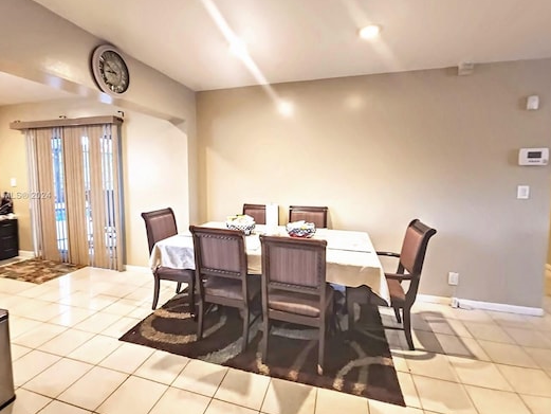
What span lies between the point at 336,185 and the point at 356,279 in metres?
1.50

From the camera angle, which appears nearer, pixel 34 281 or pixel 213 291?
pixel 213 291

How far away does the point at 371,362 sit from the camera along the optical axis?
87.1 inches

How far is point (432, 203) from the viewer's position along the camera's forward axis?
3194mm

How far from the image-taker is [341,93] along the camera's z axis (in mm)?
3255

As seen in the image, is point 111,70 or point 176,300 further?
point 176,300

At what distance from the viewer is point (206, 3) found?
68.9 inches

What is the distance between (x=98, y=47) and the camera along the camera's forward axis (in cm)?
214

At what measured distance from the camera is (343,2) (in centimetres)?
182

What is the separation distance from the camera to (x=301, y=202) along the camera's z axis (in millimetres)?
3525

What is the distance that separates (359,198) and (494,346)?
170cm

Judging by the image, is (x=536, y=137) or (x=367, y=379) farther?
(x=536, y=137)

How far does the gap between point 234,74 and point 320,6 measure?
4.76 ft

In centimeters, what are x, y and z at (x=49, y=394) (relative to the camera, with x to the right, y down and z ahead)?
(-142, 117, 173)

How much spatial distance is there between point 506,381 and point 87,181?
4.84 meters

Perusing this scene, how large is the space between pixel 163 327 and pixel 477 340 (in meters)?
2.71

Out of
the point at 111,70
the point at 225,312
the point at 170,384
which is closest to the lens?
the point at 170,384

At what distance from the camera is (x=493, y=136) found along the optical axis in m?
3.00

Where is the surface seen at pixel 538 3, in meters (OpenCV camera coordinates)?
(1.67, -1.30, 1.91)

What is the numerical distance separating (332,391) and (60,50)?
9.67ft

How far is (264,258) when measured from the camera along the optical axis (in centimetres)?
202

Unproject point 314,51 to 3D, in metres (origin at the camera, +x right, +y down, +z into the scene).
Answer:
(0.34, -1.40, 2.55)

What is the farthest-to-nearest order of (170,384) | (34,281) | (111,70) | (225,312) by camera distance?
1. (34,281)
2. (225,312)
3. (111,70)
4. (170,384)
